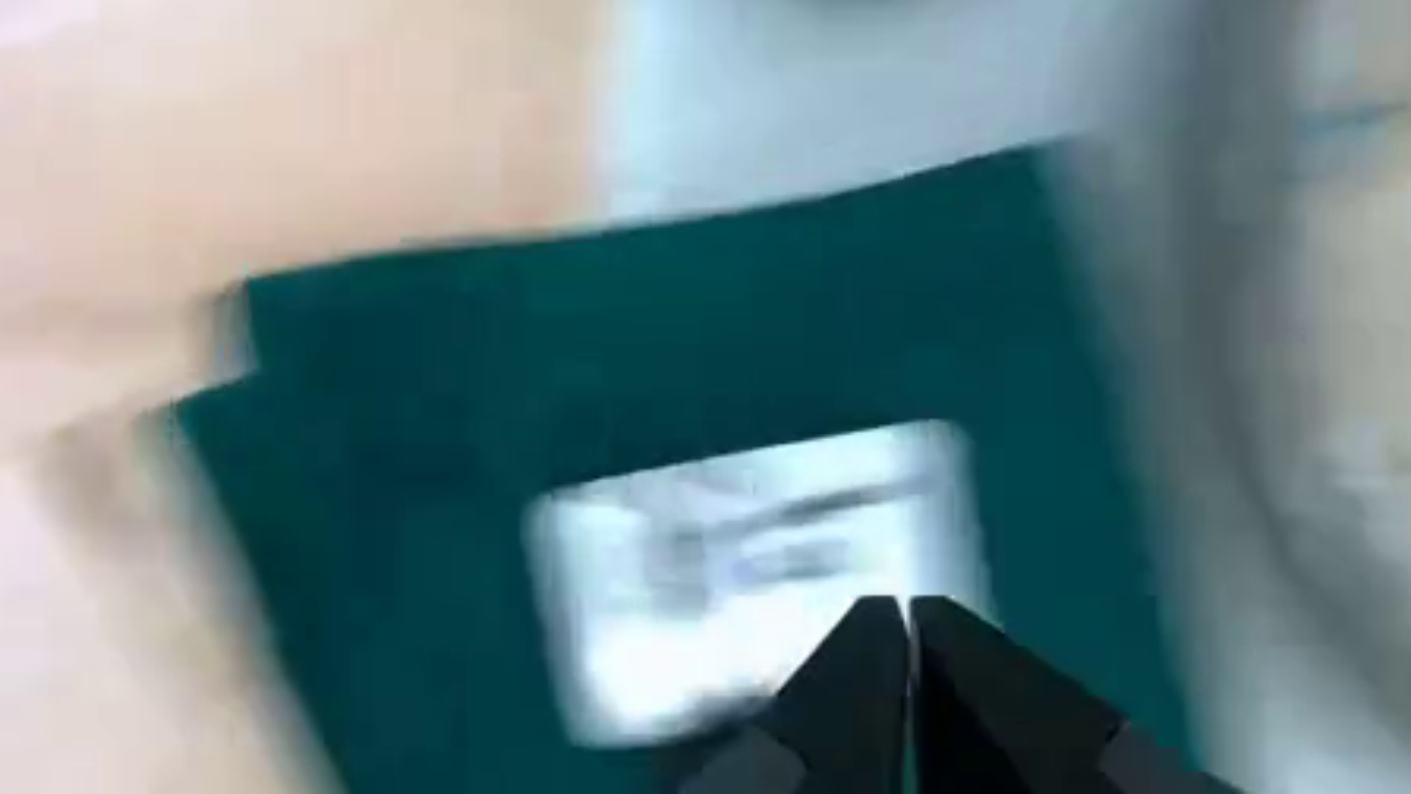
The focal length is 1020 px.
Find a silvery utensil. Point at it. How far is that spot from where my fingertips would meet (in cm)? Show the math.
Where the fingertips would meet: pixel (906, 644), depth ≈ 11.0 cm
Silvery utensil: pixel (738, 571), depth ≈ 13.7 cm
Forward = object depth - fingertip depth = 13.7 - 11.0 = 2.7 cm
Right of the fingertips ≈ -2.0 cm
Down from the fingertips ≈ -0.5 cm
Total distance = sqrt(forward^2 + right^2 + down^2) = sqrt(2.7^2 + (-2.0)^2 + (-0.5)^2) = 3.4 cm
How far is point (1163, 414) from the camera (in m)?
0.150
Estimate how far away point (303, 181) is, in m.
0.130
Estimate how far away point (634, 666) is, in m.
0.135
